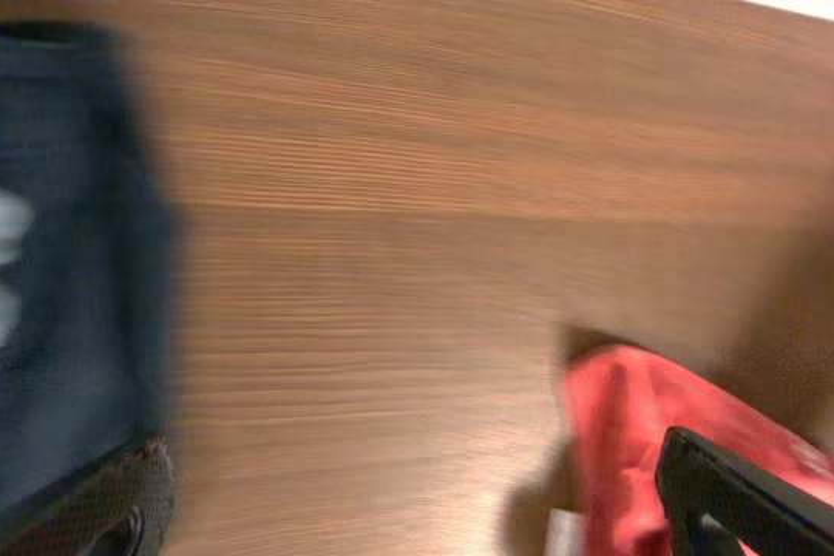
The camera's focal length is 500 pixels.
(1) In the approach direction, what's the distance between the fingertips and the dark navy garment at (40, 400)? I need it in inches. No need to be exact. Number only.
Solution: 3
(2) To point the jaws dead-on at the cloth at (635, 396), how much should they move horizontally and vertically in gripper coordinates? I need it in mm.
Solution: right 124, down 113
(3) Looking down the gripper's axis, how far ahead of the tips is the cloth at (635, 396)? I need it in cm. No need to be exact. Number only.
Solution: 16
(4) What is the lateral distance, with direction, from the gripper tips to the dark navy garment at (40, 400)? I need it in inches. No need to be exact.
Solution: left 5
